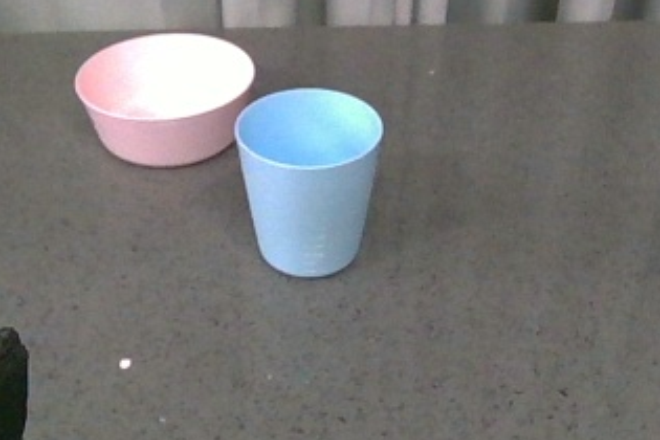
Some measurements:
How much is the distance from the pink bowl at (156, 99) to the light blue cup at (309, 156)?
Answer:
17.4 cm
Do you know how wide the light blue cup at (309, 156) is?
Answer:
6.6 cm
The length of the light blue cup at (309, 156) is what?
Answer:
10.3 cm
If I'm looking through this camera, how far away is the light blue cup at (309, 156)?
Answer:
47.7 cm
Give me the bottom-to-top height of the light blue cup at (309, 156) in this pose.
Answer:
8.1 cm
